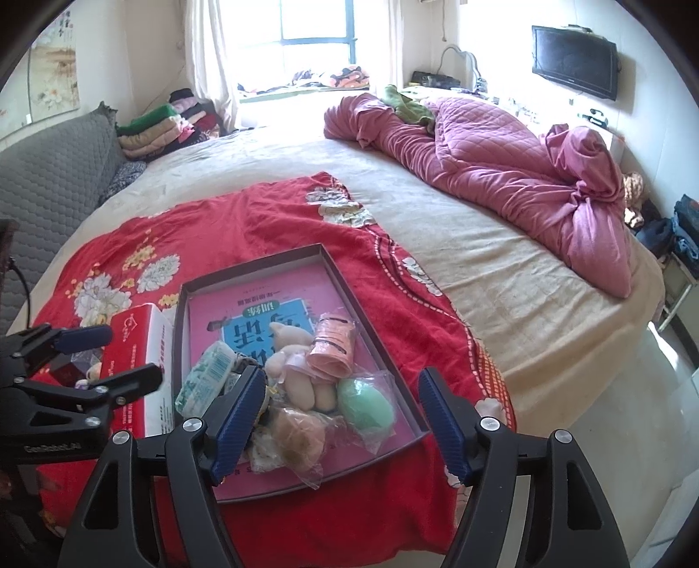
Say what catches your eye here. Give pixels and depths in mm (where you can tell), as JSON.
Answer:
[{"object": "grey shallow box", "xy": [244, 269], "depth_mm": 380}, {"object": "beige plush toy", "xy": [292, 361], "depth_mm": 222}, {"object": "red tissue box", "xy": [135, 361]}, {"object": "orange-brown sponge", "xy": [301, 432], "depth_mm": 183}, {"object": "green tissue pack", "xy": [205, 380], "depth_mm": 202}, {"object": "pink roll", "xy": [333, 349], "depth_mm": 234}]

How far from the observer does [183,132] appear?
1373 mm

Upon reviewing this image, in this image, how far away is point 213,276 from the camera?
0.37m

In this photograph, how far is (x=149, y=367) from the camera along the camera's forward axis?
5.02 inches

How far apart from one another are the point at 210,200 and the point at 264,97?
7.820 ft

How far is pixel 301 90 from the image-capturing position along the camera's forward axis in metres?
2.18

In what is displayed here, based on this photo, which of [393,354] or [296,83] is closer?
[393,354]

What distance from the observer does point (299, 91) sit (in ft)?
7.14

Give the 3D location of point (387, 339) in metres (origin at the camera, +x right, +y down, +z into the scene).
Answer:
(0.050, 0.047, 0.314)

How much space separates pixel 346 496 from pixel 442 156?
71.5cm

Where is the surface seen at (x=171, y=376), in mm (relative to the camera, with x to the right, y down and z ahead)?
(-189, 84, 242)

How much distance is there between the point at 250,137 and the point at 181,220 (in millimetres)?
995

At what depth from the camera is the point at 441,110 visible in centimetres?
76.6

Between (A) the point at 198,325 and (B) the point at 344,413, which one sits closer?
(B) the point at 344,413

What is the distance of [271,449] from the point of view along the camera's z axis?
193 millimetres

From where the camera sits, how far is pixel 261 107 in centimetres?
215.0

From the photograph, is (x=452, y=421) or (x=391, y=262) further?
(x=391, y=262)

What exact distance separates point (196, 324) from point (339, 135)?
3.245 feet
